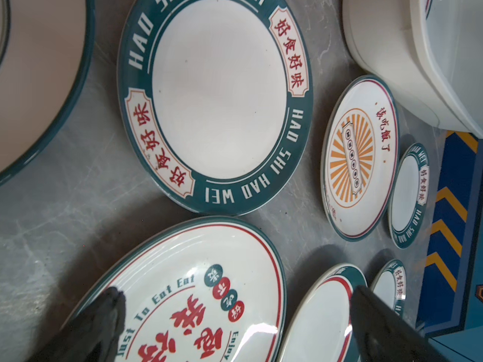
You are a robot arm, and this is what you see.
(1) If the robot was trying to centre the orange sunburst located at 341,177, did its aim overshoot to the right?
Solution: no
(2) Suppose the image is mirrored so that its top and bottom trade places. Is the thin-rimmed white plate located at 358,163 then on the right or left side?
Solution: right
